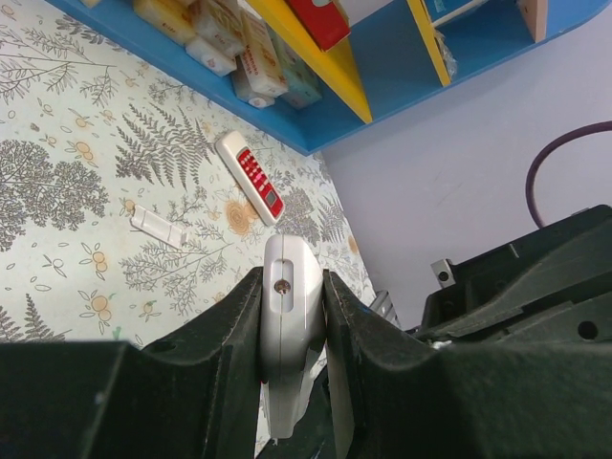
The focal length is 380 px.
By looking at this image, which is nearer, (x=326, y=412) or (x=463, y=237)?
(x=326, y=412)

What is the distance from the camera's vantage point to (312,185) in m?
0.701

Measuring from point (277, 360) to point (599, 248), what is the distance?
0.534ft

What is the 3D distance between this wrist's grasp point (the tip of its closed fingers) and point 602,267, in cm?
14.4

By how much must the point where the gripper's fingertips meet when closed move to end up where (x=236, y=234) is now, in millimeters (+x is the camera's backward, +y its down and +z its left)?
(-305, -16, 73)

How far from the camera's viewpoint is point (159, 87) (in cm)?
42.0

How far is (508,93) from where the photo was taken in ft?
2.219

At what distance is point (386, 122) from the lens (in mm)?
780

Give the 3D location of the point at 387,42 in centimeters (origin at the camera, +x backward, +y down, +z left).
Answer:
(-64.8, -33.1, -15.5)

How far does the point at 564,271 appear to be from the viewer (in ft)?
0.568

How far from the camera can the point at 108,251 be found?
30.2 cm

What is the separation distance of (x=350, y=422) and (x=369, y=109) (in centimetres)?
63.8

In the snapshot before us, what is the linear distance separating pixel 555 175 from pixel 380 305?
1.340ft

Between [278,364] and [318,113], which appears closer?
[278,364]

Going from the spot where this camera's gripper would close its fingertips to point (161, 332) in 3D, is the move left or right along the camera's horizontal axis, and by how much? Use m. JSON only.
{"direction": "left", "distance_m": 0.116}

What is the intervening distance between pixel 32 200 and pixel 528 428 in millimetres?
316

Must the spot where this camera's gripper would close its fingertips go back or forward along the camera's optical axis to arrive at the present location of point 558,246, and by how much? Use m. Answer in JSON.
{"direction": "forward", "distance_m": 0.043}

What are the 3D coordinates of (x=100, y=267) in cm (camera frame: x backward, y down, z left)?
(-29.2, 2.7, 15.5)

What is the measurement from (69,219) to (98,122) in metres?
0.102

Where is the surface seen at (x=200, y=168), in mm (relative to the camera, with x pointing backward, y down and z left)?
(-436, -75, 114)

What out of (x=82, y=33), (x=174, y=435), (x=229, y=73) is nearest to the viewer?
(x=174, y=435)

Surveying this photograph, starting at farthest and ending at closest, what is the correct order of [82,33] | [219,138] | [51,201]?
[219,138] → [82,33] → [51,201]

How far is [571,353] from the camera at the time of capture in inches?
1.31

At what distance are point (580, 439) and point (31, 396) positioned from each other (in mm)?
44

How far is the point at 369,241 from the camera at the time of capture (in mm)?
839

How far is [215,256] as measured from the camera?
1.344 feet

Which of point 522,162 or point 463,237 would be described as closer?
point 522,162
